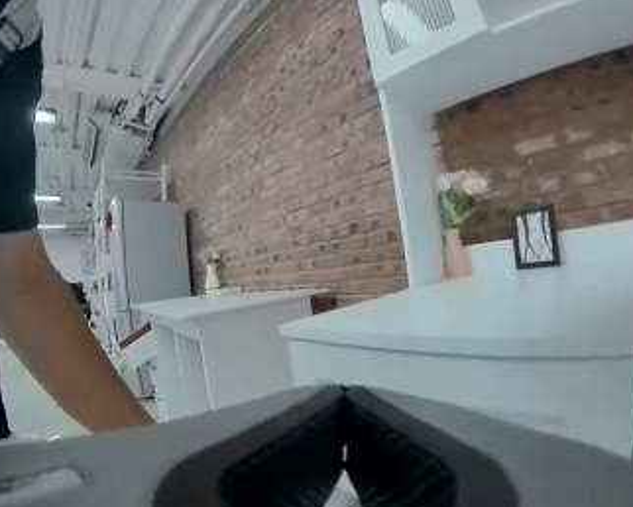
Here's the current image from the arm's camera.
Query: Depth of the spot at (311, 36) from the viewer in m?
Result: 1.32m.
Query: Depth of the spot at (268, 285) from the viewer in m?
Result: 1.69m.
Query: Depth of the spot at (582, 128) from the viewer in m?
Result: 0.57m.
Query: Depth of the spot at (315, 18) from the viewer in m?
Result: 1.29m.
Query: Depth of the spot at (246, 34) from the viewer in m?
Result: 1.78m.
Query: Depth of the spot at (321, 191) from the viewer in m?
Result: 1.34m.
